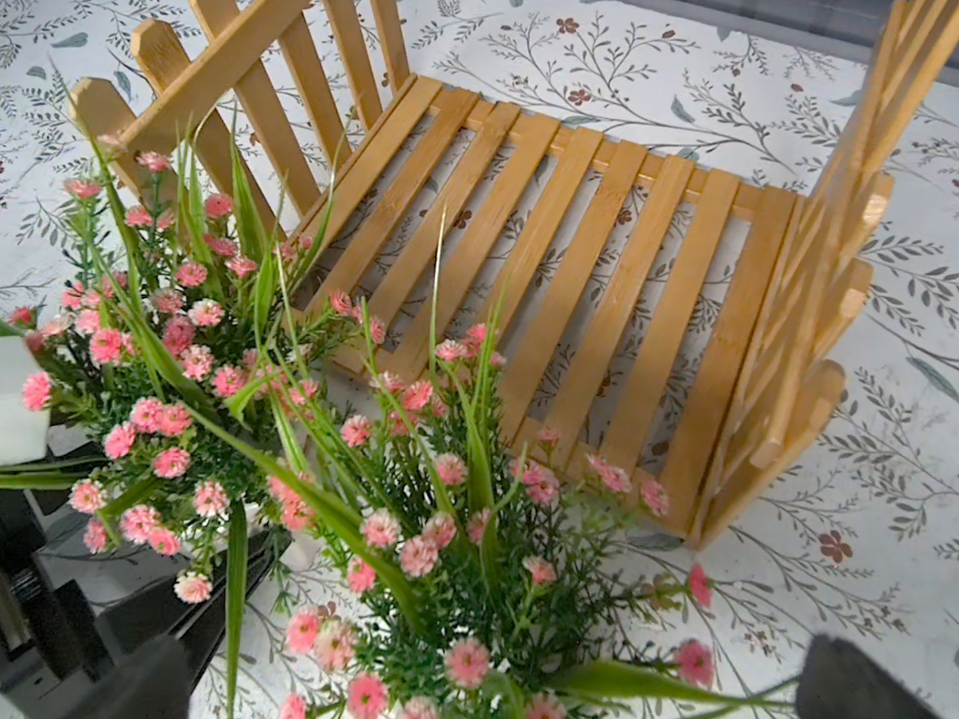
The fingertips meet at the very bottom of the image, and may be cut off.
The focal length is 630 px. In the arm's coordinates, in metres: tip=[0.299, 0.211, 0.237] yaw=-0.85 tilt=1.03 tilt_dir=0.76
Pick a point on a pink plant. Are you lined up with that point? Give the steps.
Pink plant: at (466, 662)
Going straight down, the gripper lands at: (528, 707)
Gap right in the image ≈ -0.014 m
Gap up in the image ≈ 0.008 m
Image right, in the arm's axes = (cos(yaw), sin(yaw)) = (cos(-0.85), sin(-0.85)) = (0.660, -0.751)
Image up, in the arm's axes = (-sin(yaw), cos(yaw)) = (0.751, 0.660)
Move = gap right × image right + gap up × image up = -0.014 × (0.660, -0.751) + 0.008 × (0.751, 0.660) = (-0.003, 0.016) m
Goal = tip + move = (0.299, 0.211) + (-0.003, 0.016) = (0.296, 0.227) m
Length of the move = √((-0.003)² + 0.016²) = 0.016 m
Lined up (within 0.02 m)? 0.016 < 0.02, so yes
